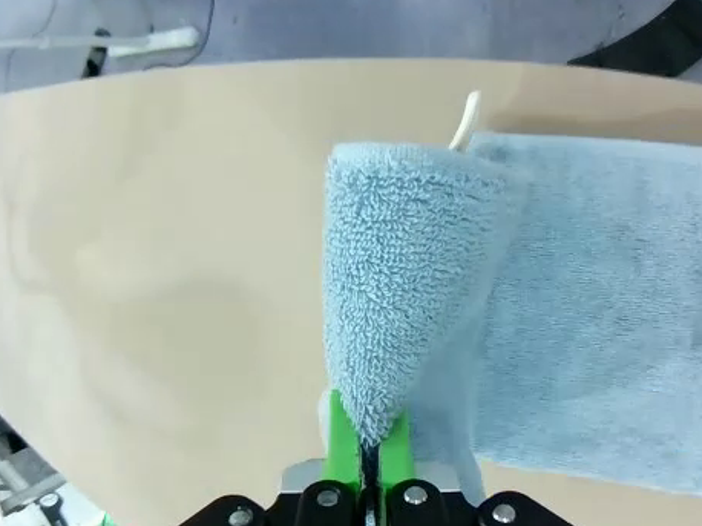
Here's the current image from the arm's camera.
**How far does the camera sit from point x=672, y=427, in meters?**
around 0.242 metres

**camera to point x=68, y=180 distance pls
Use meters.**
around 0.564 metres

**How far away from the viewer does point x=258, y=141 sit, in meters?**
around 0.395 metres

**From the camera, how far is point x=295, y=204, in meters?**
around 0.385 metres

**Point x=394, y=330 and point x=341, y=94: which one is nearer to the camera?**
point x=394, y=330

